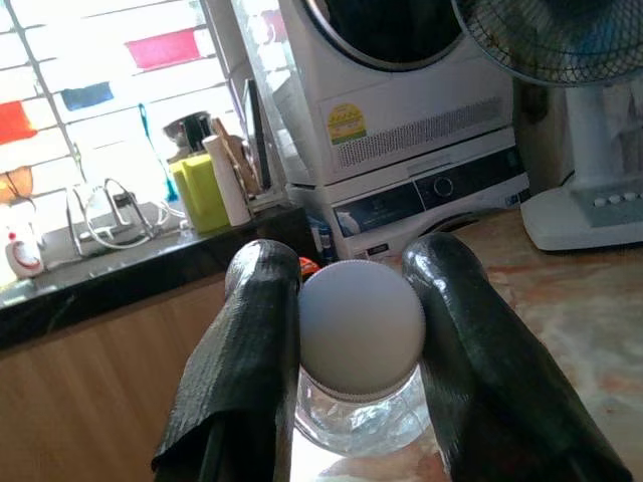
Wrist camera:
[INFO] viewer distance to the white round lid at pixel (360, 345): 8.0 centimetres.
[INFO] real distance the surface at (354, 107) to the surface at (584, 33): 45.2 centimetres.
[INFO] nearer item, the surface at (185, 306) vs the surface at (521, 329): The surface at (521, 329).
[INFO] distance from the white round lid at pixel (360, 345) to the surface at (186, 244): 100.1 centimetres.
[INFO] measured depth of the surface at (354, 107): 90.1 centimetres.
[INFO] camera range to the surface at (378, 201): 97.3 centimetres.
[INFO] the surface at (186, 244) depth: 101.8 centimetres.
